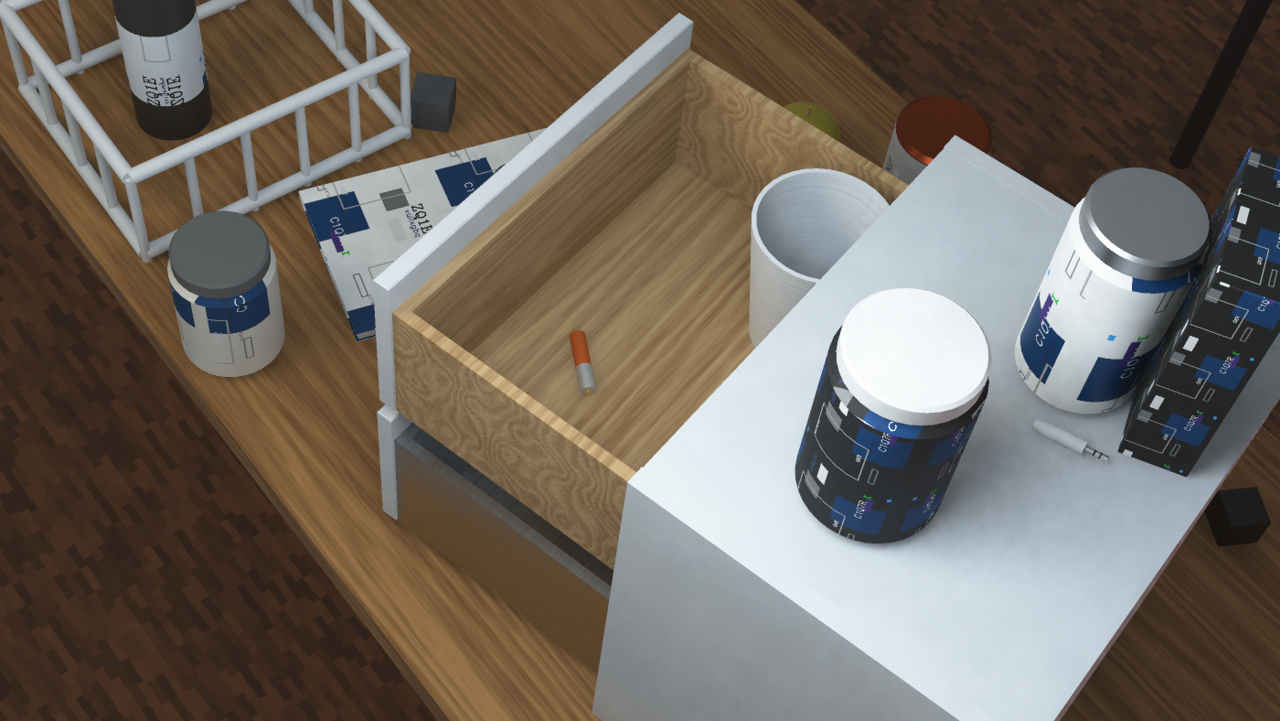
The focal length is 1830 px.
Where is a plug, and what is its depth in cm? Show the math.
Pixel: (1066, 438)
Opposite edges: (1034, 422), (1107, 459)
Size in the image = √((1107 - 1034)² + (459 - 422)²) = 82 px
True size ≈ 4.4 cm
Depth = focal length · true size / size in the image = 1830 · 4.4 / 82 = 98.2 cm
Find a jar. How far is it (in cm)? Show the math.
Pixel: (1112, 289)
Opposite edges: (1051, 260), (1171, 320)
Size in the image = √((1171 - 1051)² + (320 - 260)²) = 134 px
True size ≈ 6.8 cm
Depth = focal length · true size / size in the image = 1830 · 6.8 / 134 = 92.9 cm
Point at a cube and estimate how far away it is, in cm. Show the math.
Pixel: (1237, 516)
Opposite edges: (1211, 526), (1264, 506)
Size in the image = √((1264 - 1211)² + (526 - 506)²) = 57 px
True size ≈ 3.9 cm
Depth = focal length · true size / size in the image = 1830 · 3.9 / 57 = 125.2 cm
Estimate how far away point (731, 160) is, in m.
1.233
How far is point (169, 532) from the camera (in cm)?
201.7
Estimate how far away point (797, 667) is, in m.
0.974
